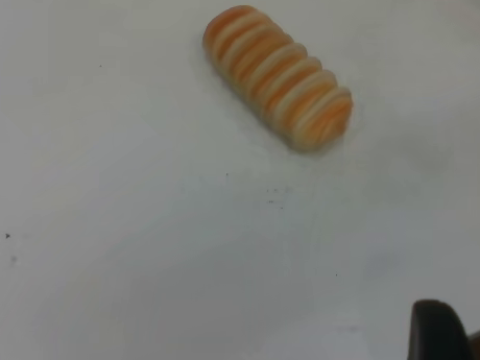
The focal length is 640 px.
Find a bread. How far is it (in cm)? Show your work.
Pixel: (277, 76)
Edges: (216, 17), (338, 138)
Apparent size = √((338 − 216)² + (138 − 17)²) = 172 px
True size ≈ 13.0 cm
Depth = focal length × true size / apparent size = 640 × 13.0 / 172 = 48.4 cm
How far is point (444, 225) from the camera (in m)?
0.434
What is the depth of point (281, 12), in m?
0.546
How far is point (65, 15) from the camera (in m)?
0.537
